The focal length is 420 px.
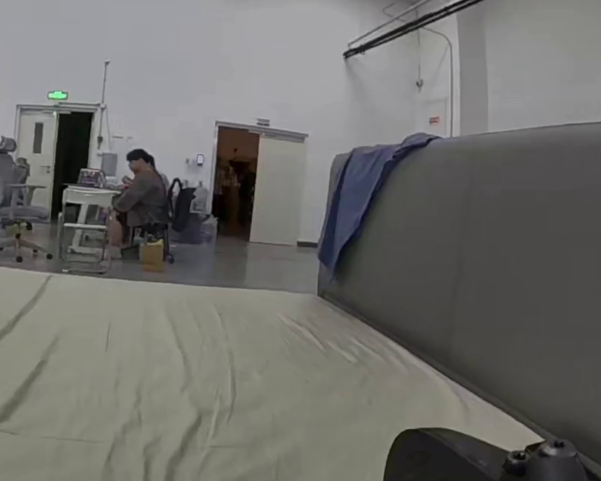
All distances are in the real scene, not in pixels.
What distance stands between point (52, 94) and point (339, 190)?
6.586 meters

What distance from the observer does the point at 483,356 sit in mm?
782

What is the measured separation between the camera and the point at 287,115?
24.626 feet

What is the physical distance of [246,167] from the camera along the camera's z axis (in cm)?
752.9

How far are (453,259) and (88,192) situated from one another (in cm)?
325.1

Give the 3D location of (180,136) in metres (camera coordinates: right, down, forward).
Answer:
(-1.983, -1.788, 6.847)

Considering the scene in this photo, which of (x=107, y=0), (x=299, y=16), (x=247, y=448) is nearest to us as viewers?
(x=247, y=448)

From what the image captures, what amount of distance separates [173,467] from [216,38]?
24.823 feet

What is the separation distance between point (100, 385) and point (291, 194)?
725.4 centimetres

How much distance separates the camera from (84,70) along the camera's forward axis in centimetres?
606.4

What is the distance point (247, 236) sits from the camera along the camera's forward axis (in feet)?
25.087

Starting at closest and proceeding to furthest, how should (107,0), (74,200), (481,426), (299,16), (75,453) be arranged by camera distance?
(75,453) → (481,426) → (74,200) → (107,0) → (299,16)

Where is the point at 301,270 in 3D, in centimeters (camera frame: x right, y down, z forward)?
(2.7, 39.4, 573.2)

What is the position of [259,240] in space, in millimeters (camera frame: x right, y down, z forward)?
(-733, 0, 7665)

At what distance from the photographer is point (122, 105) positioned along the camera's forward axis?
6.402 meters

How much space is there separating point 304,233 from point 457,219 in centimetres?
707.1

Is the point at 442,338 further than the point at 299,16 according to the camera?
No

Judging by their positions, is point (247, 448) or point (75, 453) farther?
point (247, 448)

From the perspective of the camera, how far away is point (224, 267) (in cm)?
485.6

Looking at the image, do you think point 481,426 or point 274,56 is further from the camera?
point 274,56

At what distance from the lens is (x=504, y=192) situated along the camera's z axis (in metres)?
0.778

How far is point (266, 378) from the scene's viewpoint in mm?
745

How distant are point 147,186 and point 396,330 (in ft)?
12.058
